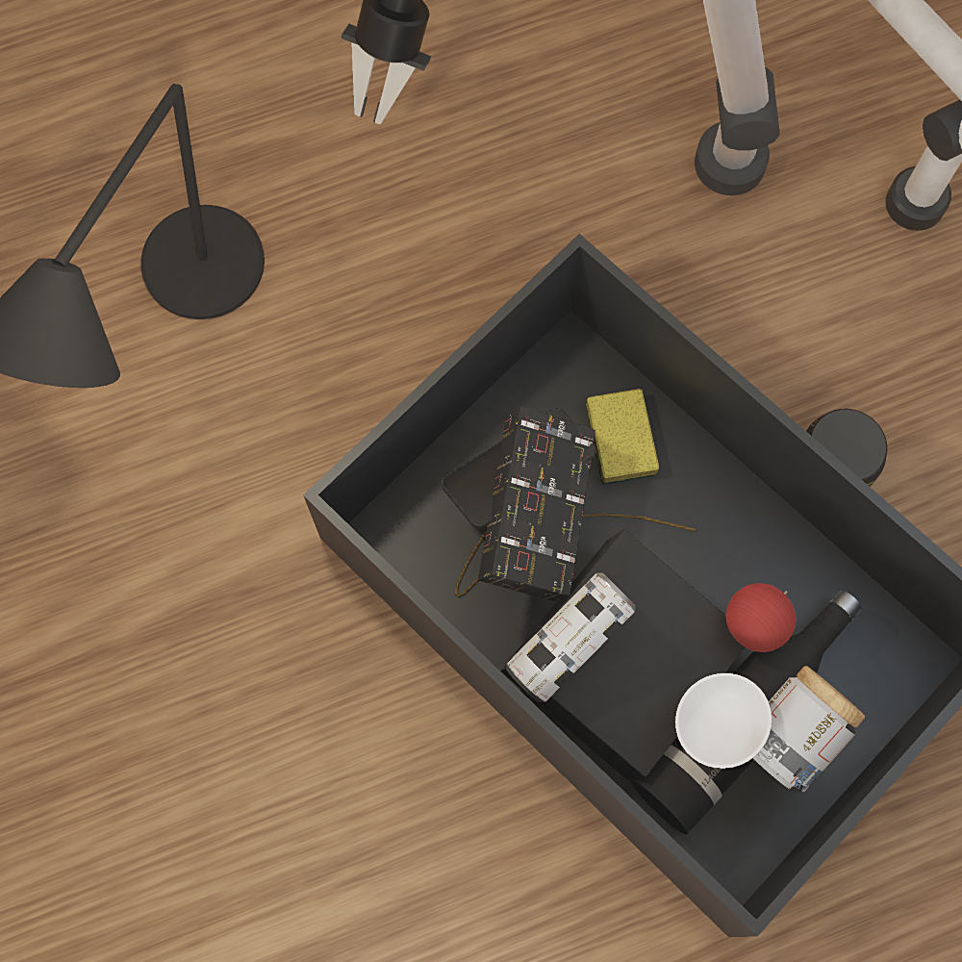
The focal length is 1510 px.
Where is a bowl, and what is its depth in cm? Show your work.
Pixel: (723, 721)
Edges: (675, 720), (771, 720)
Size in the image = 771 - 675 = 96 px
True size ≈ 9.2 cm
Distance = focal length · true size / size in the image = 1510 · 9.2 / 96 = 144.7 cm
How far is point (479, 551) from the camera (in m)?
1.655
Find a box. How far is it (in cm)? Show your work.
Pixel: (537, 505)
Edges: (523, 591), (553, 416)
Size in the image = √((553 - 523)² + (591 - 416)²) = 178 px
True size ≈ 18.6 cm
Distance = focal length · true size / size in the image = 1510 · 18.6 / 178 = 157.8 cm
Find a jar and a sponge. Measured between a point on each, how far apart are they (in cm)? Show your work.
Jar: pixel (806, 729), depth ≈ 144.6 cm
Sponge: pixel (622, 436), depth ≈ 166.6 cm
Offset across the image ≈ 32.7 cm
Depth offset = 166.6 - 144.6 = 22.0 cm
Straight-line distance = √(offset across the image² + depth offset²) = √(32.7² + 22.0²) = 39.4 cm
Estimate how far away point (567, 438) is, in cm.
156.8
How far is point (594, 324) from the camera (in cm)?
171.7
